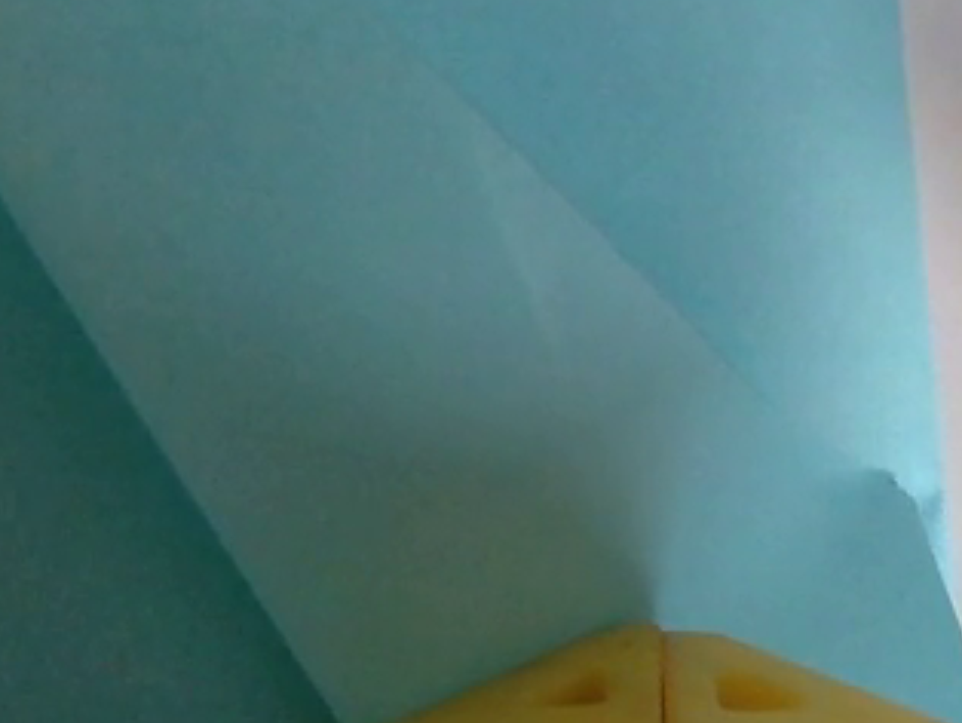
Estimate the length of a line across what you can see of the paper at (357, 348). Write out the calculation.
Actual span ≈ 3.1 cm
Edges: (206, 513), (530, 162)
Span in the image = √((530 − 206)² + (513 − 162)²) = 478 px
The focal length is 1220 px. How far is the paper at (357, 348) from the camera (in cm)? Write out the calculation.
Depth = focal length × actual span ÷ span in the image = 1220 × 3.1 ÷ 478 = 7.9 cm
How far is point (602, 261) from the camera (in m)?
0.09
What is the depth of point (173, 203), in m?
0.07
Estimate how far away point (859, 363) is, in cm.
10.8
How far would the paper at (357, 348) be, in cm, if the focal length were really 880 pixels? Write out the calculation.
Depth = focal length × actual span ÷ span in the image = 880 × 3.1 ÷ 478 = 5.7 cm
